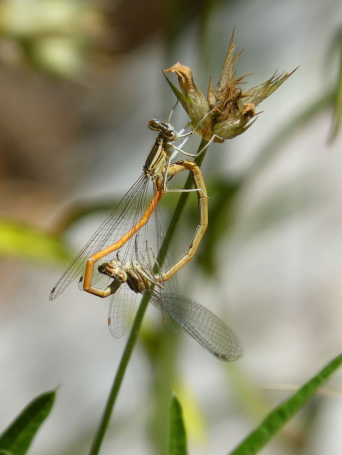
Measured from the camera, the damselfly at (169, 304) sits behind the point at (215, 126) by 25 mm.
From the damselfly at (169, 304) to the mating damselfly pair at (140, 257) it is 10 mm.
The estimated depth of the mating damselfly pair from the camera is 80 mm.
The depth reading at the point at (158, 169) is 78 mm.
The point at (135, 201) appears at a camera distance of 87 mm.
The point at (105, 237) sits 88 mm from the camera.
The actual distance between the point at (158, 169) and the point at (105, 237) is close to 15 mm.
